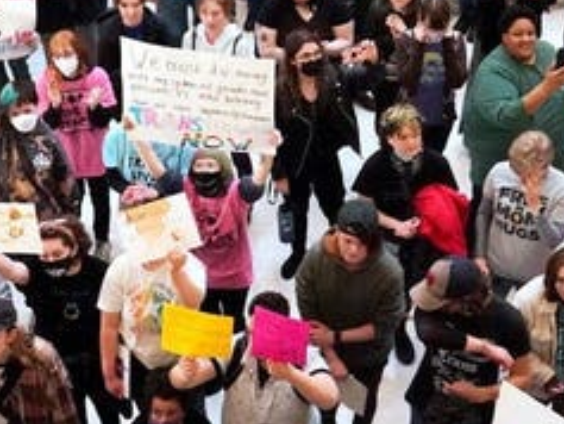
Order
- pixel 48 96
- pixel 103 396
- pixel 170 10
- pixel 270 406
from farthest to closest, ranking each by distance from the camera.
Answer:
pixel 170 10
pixel 48 96
pixel 103 396
pixel 270 406

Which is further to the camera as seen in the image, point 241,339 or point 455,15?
point 455,15

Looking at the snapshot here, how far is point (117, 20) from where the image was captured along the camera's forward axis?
8.05 meters

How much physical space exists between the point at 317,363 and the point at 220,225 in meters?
1.23

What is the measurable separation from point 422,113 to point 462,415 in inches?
130

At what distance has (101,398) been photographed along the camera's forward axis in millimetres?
6095

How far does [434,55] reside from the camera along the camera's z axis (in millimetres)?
7404

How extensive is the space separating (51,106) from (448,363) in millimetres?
2992

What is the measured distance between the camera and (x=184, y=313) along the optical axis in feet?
16.0

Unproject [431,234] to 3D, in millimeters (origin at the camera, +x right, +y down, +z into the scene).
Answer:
(767, 115, 6415)

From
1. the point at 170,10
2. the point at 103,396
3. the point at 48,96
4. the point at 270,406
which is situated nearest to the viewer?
the point at 270,406

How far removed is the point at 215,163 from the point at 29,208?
93 centimetres

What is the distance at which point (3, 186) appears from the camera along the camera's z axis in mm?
6680

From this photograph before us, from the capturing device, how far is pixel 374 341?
5772 millimetres

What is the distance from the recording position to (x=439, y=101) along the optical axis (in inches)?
296

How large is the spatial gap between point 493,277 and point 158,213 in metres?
1.85

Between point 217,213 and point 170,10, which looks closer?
point 217,213

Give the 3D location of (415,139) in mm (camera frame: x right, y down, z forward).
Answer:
(668, -364, 6303)

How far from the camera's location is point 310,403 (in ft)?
16.8

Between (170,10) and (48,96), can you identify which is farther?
(170,10)

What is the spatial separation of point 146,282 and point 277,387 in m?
0.83

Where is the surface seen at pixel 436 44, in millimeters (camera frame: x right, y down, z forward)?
(907, -983, 7391)

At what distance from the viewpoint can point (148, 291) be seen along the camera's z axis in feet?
18.1
